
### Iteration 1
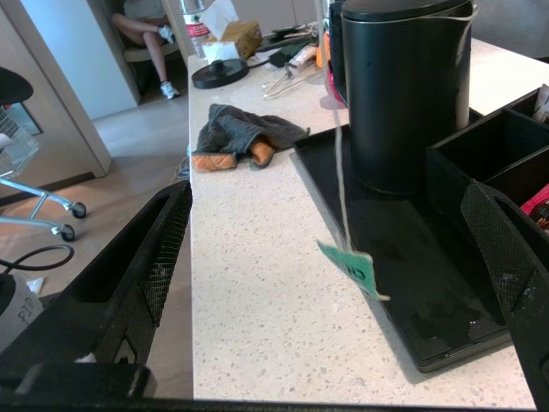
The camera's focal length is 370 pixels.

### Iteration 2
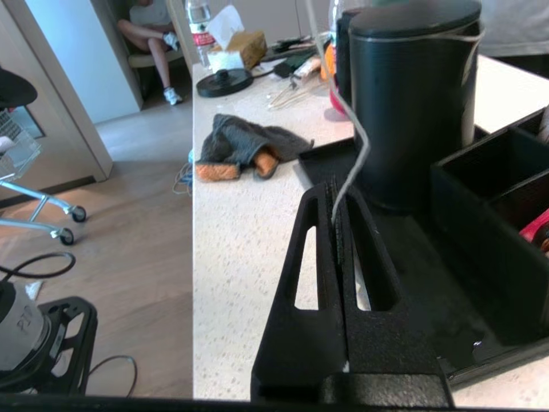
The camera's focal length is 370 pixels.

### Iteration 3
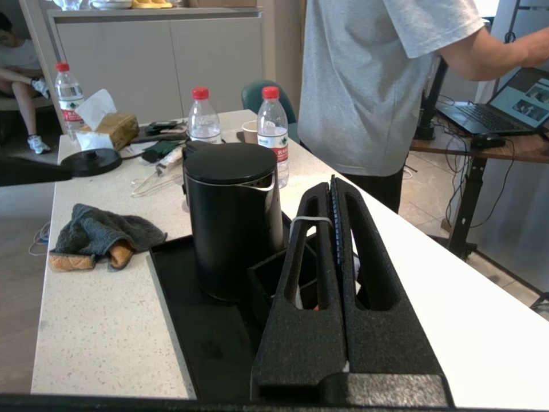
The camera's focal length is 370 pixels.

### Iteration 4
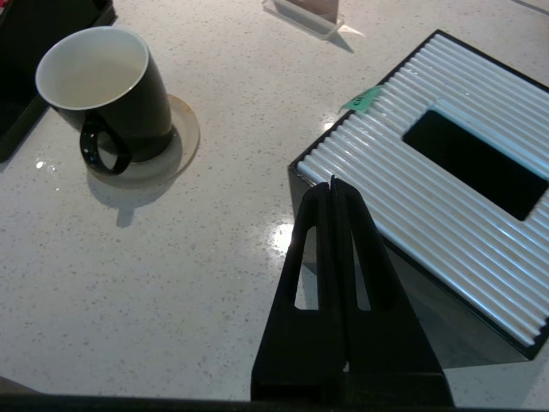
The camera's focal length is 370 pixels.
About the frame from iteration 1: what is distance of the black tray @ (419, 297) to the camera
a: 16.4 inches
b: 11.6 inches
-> b: 11.6 inches
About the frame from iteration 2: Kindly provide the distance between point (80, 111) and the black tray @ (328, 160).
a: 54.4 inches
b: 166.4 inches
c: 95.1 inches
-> c: 95.1 inches
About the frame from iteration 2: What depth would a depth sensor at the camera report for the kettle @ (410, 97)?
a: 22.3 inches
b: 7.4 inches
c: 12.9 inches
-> c: 12.9 inches
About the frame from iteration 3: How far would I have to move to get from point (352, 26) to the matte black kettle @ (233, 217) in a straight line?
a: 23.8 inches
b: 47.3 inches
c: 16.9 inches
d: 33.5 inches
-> a: 23.8 inches
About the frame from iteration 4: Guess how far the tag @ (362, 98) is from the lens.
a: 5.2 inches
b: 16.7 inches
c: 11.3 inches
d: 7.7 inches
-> d: 7.7 inches
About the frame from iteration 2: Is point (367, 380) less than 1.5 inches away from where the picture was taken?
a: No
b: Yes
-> a: No
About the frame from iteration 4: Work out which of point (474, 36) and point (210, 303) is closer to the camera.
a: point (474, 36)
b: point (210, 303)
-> b: point (210, 303)
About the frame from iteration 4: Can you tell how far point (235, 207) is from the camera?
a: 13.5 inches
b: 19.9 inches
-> a: 13.5 inches
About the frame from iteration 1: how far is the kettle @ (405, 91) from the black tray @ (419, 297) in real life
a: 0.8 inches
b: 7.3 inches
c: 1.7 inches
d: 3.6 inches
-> b: 7.3 inches
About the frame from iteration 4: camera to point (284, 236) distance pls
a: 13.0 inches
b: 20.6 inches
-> a: 13.0 inches
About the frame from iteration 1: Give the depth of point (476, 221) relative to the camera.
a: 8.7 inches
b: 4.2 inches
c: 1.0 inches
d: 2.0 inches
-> b: 4.2 inches
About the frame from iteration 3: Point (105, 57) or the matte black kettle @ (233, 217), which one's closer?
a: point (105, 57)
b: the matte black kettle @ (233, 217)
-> b: the matte black kettle @ (233, 217)
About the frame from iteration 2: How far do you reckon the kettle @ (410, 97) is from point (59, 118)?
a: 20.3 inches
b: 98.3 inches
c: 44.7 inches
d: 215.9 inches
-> b: 98.3 inches
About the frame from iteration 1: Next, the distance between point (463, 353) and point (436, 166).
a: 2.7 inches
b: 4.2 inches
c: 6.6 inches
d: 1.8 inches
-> c: 6.6 inches
